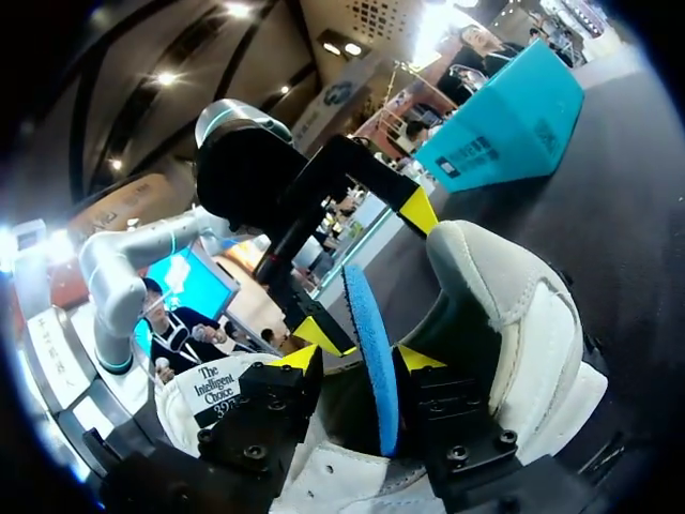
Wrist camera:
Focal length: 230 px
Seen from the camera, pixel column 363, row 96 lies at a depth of 5.289 m.
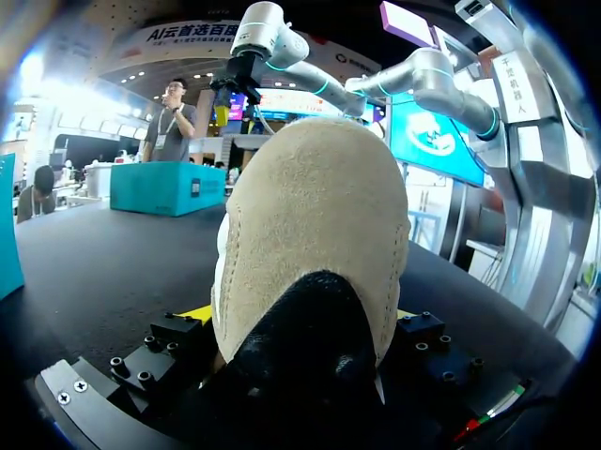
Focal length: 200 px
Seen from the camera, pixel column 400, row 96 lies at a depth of 1.235 m.
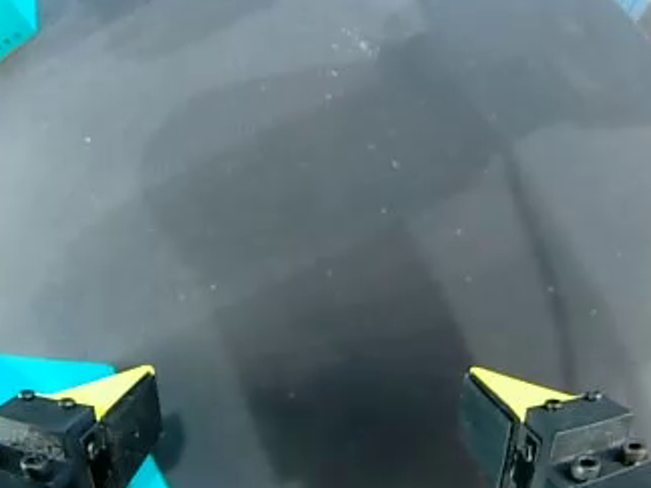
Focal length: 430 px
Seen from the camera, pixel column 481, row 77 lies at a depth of 0.337 m.
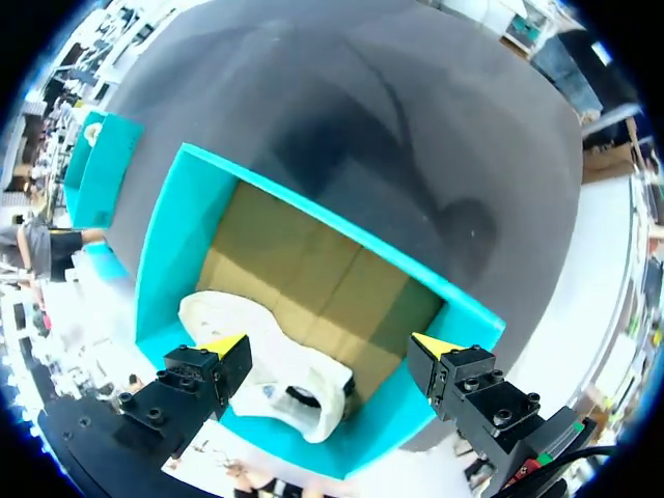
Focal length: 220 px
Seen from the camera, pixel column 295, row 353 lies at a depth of 0.278 m.
